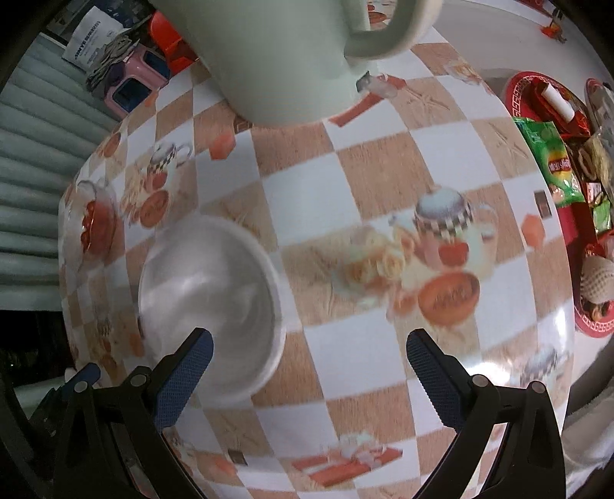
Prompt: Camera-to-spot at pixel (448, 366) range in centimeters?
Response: 7cm

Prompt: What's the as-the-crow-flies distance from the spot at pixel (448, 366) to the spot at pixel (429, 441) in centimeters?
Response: 16cm

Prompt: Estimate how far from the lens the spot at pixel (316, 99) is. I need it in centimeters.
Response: 16cm

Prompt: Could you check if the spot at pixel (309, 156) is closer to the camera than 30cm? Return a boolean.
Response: true

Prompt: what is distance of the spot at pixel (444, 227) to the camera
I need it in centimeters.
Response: 16cm

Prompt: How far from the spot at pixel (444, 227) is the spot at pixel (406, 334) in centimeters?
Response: 9cm

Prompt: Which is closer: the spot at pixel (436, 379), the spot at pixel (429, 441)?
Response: the spot at pixel (436, 379)

